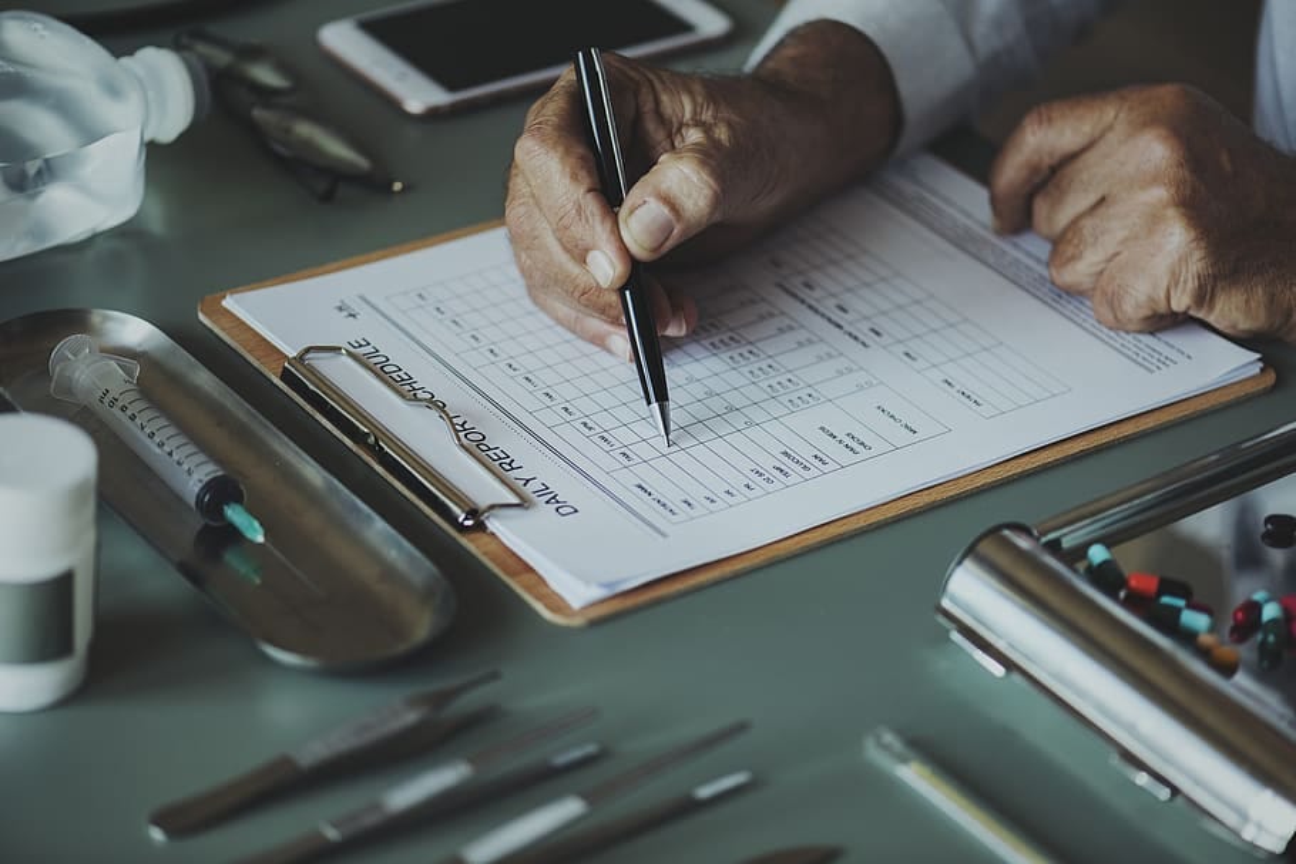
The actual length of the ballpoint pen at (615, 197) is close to 14.4 centimeters.
